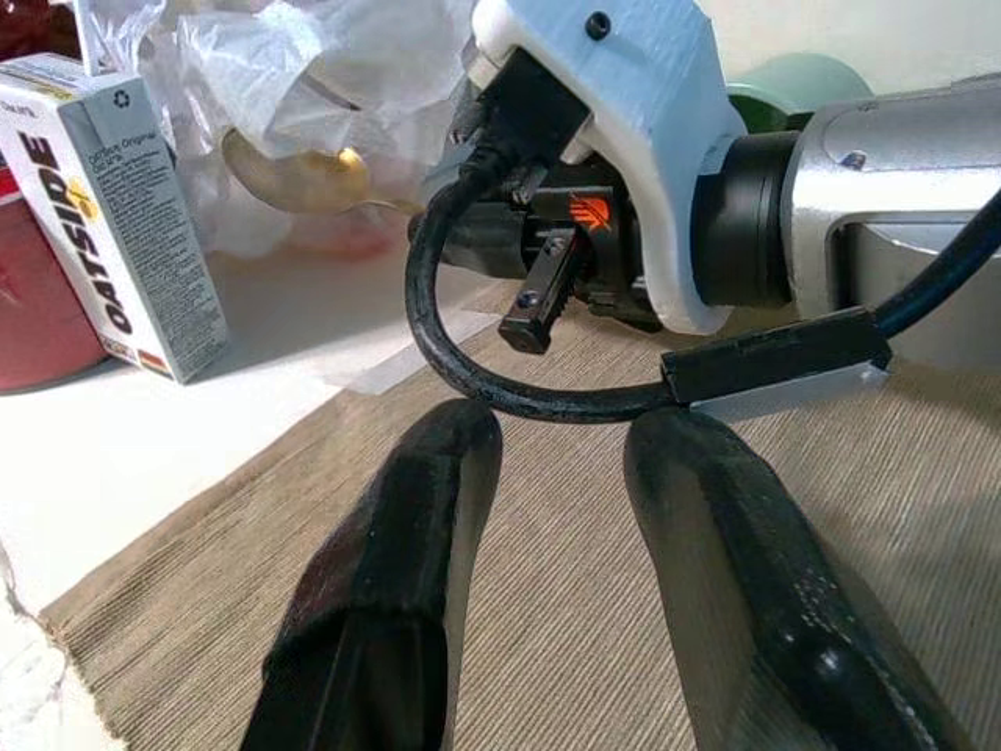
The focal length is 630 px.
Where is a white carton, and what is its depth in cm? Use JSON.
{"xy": [82, 141], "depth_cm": 19.8}
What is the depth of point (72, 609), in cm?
18.3
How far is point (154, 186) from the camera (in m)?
0.225
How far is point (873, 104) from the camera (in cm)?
13.9
